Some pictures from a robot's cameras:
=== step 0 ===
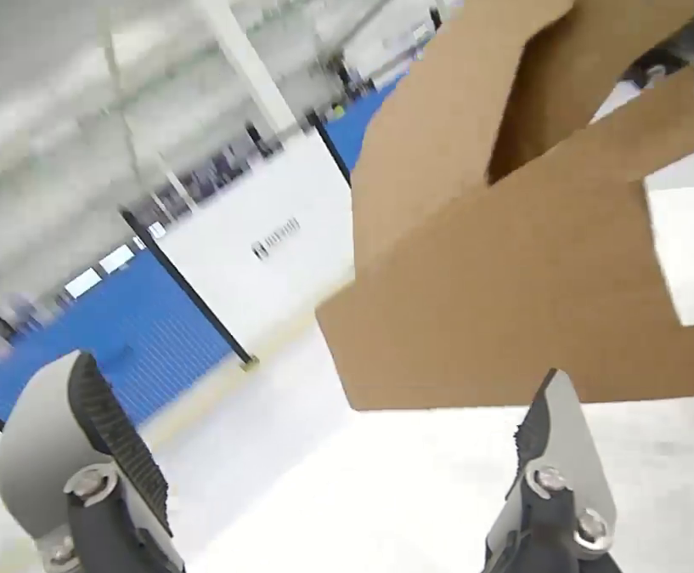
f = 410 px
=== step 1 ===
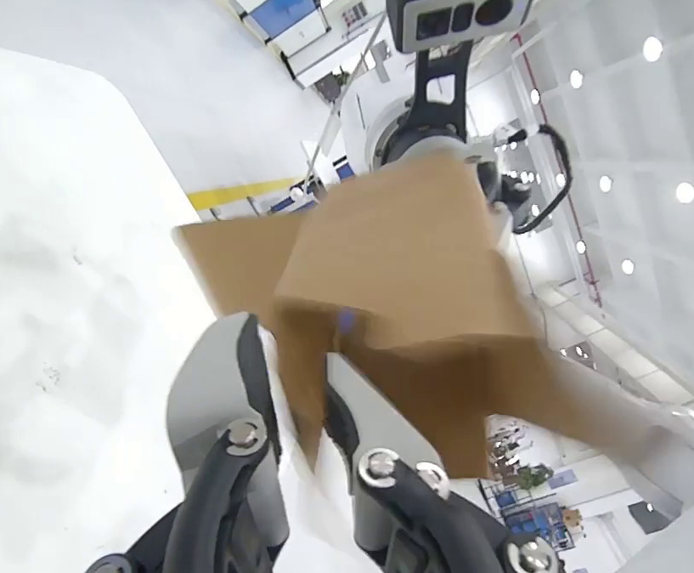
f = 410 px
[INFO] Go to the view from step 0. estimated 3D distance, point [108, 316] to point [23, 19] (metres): 3.13
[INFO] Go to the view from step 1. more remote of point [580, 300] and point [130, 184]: point [580, 300]
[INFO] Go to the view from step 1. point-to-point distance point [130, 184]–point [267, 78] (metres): 5.95
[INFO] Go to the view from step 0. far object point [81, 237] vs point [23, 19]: point [81, 237]
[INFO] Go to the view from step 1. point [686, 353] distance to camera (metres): 6.01
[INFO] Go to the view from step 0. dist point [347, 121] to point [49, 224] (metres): 3.54
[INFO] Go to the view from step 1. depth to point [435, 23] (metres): 0.21
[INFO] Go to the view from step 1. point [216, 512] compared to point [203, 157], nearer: point [216, 512]
